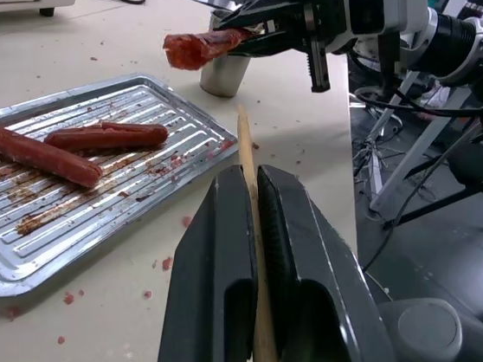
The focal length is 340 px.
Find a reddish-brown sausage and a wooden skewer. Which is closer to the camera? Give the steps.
Reddish-brown sausage: pixel (31, 152), depth: about 21.8 cm
Wooden skewer: pixel (264, 337), depth: about 6.5 cm
Depths: 6.5 < 21.8
Closer: wooden skewer
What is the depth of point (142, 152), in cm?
27.4
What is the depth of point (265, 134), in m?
0.355
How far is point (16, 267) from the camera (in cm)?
16.6
